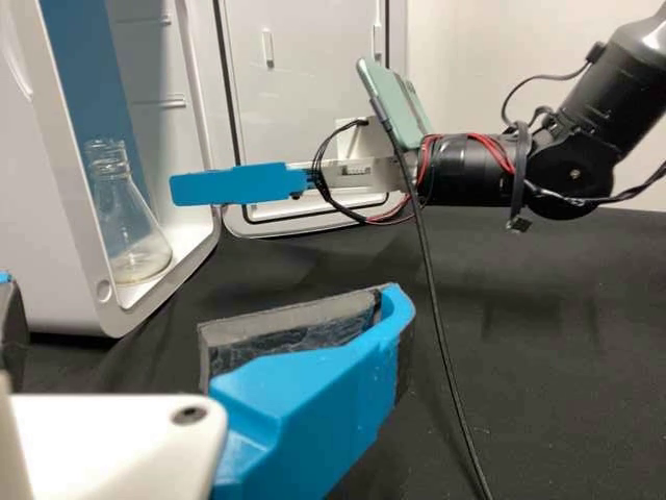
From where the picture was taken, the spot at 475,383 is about 35.7 cm away.
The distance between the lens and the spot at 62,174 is 36.5 cm.
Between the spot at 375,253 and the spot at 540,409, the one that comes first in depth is the spot at 540,409.
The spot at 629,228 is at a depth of 61.8 cm.
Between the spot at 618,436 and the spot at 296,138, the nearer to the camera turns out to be the spot at 618,436.
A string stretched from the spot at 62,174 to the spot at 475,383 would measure 35.6 cm.
